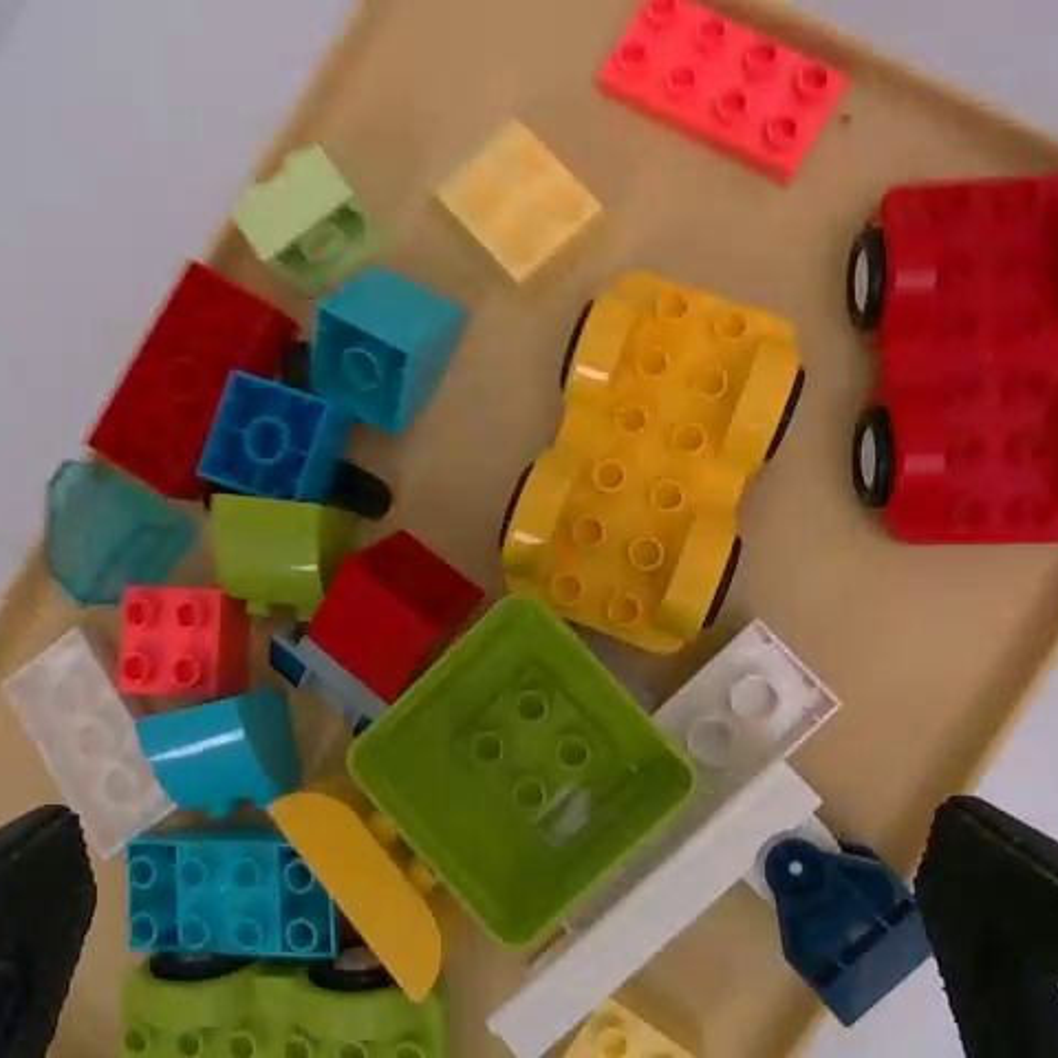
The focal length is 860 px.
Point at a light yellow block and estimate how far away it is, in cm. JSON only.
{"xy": [519, 199], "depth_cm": 24.1}
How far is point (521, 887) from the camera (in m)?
0.214
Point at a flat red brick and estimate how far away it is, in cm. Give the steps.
Location: (724, 87)
Endpoints: (625, 36), (821, 131)
Size in the image = √((821 - 625)² + (131 - 36)²) = 218 px
Physical size ≈ 6.3 cm
Depth = focal length · physical size / size in the image = 860 · 6.3 / 218 = 24.9 cm
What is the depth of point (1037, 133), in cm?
23.3
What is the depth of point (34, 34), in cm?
29.7
